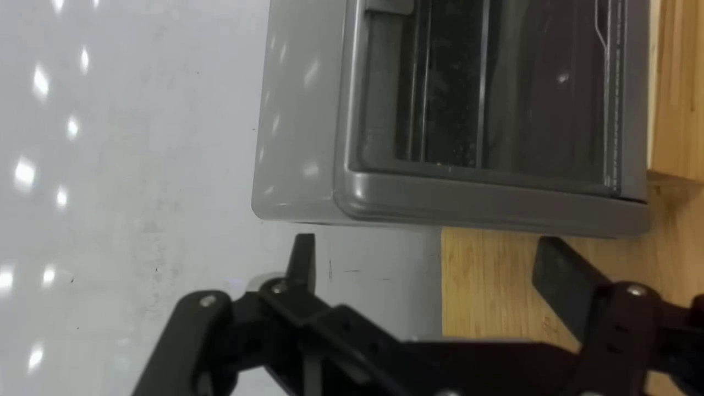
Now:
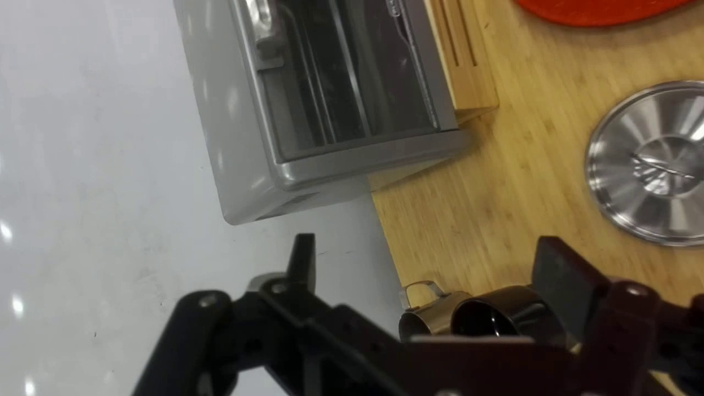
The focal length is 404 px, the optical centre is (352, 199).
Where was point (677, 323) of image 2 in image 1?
on the gripper
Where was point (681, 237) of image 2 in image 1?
out of view
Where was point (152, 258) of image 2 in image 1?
[164, 215]
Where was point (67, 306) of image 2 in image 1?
[56, 238]
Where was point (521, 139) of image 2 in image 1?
out of view
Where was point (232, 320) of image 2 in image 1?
on the gripper
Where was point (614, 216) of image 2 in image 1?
out of view
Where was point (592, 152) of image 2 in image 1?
out of view
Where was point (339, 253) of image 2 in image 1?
[371, 277]
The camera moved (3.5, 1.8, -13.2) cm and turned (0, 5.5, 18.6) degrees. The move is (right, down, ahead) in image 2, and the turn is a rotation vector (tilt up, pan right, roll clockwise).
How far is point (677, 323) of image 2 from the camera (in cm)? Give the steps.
Match in image 1: it moves with the camera, so can't triangulate
Depth ≈ 11.1 cm
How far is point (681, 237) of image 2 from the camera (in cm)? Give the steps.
Match in image 1: out of view, so can't triangulate
Depth ≈ 29.7 cm
